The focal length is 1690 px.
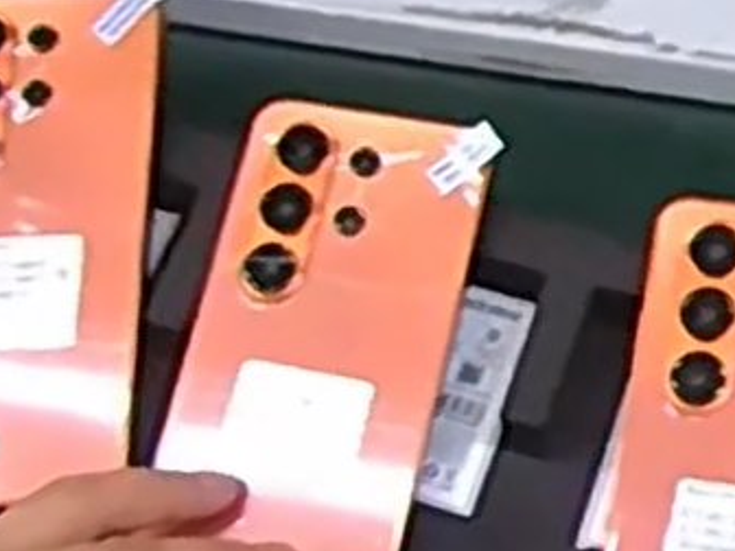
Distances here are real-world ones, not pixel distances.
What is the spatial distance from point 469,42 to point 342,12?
0.148ft

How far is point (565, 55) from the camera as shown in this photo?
0.56 metres

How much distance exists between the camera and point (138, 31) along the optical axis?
54.6 centimetres

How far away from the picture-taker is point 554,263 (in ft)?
1.67

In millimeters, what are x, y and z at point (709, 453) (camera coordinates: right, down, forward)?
(97, 51, 472)

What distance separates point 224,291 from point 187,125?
0.232 ft

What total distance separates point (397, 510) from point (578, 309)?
0.265 feet

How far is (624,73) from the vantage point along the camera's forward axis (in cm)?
55.5

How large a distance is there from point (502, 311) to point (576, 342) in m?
0.03

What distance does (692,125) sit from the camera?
54.3 cm

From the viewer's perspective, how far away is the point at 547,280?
50.7 cm

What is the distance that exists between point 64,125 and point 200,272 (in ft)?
0.22

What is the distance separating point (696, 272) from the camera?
0.48 m

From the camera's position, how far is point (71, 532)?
45.0 cm

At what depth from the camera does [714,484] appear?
46.8 centimetres

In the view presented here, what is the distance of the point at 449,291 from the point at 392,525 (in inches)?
2.80

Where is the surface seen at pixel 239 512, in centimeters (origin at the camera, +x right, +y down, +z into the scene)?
(-3.6, 6.8, 48.5)

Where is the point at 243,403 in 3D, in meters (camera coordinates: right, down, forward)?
(-0.036, 0.037, 0.497)
